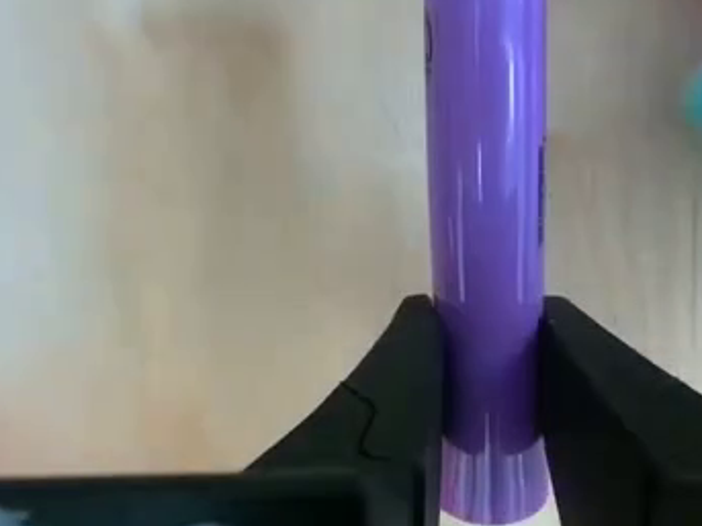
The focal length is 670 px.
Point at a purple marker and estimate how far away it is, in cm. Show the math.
Position in the image: (488, 164)
Edge pixels: (428, 191), (542, 190)
Size in the image = sqrt((542 - 428)**2 + (191 - 190)**2) = 114 px
Actual size ~ 1.6 cm
Distance from the camera = focal length * actual size / size in the image = 670 * 1.6 / 114 = 9.4 cm
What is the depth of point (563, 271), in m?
0.14
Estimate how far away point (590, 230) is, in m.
0.13
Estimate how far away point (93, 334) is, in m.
0.15
